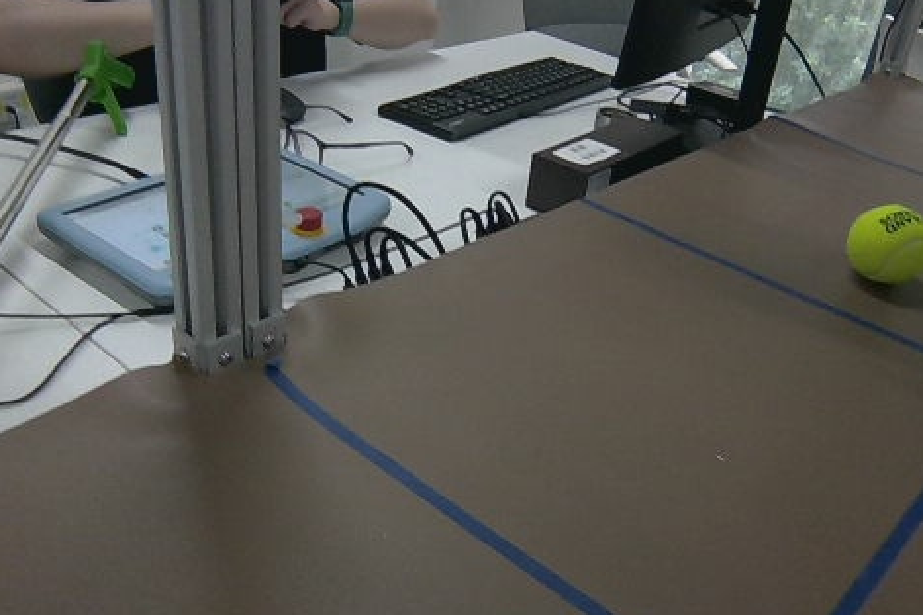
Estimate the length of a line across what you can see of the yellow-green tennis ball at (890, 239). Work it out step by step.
Physical span ~ 6.3 cm
Opposite edges: (890, 204), (890, 283)
Span in the image = 283 - 204 = 79 px
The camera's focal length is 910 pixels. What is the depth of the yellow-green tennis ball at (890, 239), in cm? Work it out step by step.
Depth = focal length * physical span / span in the image = 910 * 6.3 / 79 = 72.6 cm
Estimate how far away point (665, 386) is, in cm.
56.4
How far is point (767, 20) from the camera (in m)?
0.973
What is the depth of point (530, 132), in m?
1.129
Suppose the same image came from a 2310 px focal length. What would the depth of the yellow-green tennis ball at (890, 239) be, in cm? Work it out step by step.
Depth = focal length * physical span / span in the image = 2310 * 6.3 / 79 = 184.2 cm
